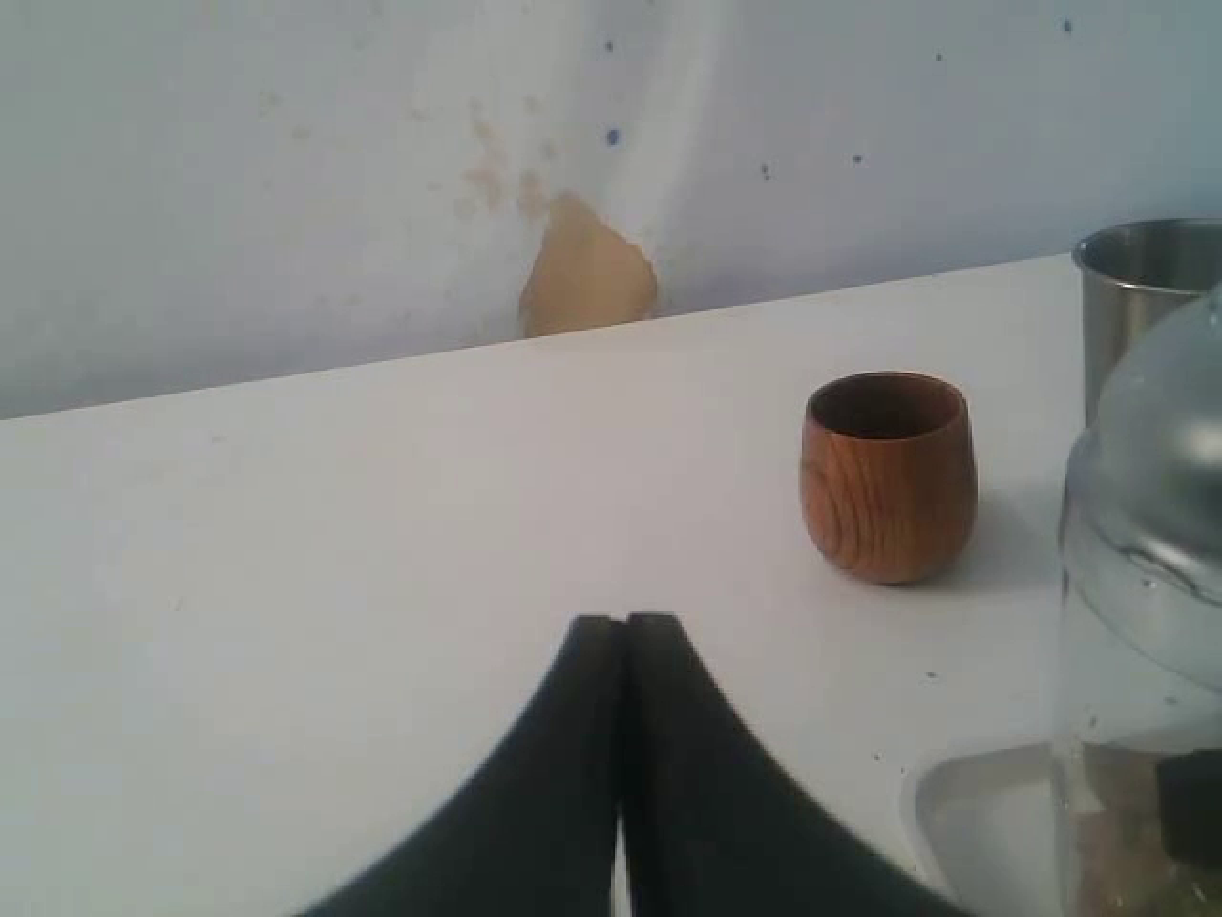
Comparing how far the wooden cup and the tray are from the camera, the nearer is the tray.
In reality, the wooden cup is 0.072m wide.
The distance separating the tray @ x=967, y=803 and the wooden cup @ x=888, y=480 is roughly 0.121m.
